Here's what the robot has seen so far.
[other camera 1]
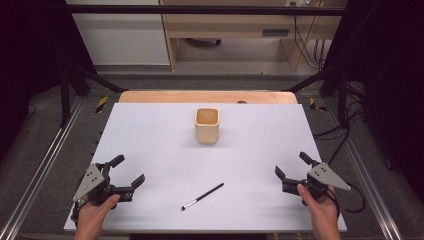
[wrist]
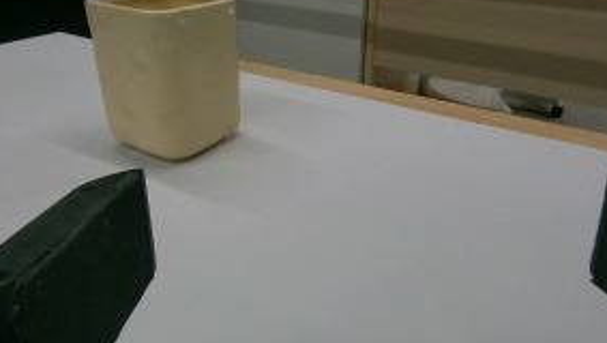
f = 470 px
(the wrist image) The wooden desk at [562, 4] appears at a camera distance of 120.5 centimeters.
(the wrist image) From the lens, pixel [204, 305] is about 22.5 centimeters away.
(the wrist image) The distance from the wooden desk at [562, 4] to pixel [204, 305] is 133.7 centimeters.
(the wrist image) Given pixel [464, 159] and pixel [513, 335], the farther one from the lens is pixel [464, 159].
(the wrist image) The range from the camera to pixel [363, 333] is 20.9 centimeters.
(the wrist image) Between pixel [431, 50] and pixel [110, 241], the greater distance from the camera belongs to pixel [431, 50].
